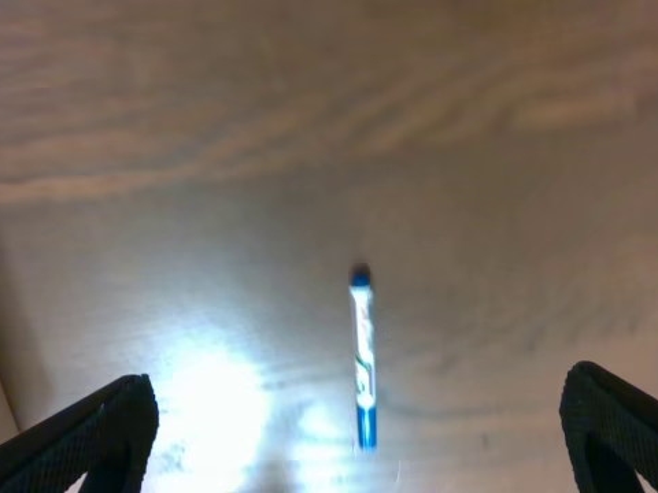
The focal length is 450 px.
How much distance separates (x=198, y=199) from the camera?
31.7 centimetres

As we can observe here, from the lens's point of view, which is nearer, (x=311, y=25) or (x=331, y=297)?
(x=311, y=25)

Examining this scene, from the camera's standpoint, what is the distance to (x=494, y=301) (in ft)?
1.128

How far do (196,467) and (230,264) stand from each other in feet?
0.556

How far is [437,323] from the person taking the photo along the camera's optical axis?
1.130ft

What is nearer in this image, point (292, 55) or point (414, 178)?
point (292, 55)

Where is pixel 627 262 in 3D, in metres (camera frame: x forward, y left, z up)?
(0.344, -0.238, -0.013)

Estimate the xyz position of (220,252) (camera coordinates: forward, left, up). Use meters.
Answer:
(0.325, 0.078, -0.004)

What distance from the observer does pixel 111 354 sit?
0.335 meters

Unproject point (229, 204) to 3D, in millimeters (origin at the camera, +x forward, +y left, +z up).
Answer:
(319, 70, 30)

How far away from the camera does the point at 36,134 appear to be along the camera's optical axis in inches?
11.95

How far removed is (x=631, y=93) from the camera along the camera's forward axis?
31.9 centimetres

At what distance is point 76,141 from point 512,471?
0.428 meters

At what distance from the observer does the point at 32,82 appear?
0.297 meters

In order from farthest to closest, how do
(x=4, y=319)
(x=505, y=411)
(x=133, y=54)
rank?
(x=505, y=411) > (x=4, y=319) > (x=133, y=54)

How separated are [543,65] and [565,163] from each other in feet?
0.241

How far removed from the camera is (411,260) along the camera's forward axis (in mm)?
334

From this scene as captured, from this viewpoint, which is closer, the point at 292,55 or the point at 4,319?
the point at 292,55

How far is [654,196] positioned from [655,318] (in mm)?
102

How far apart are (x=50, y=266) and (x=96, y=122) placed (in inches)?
4.23

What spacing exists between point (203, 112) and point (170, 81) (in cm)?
2.9

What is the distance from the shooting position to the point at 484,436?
0.366m

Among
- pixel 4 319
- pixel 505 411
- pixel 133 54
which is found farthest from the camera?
pixel 505 411
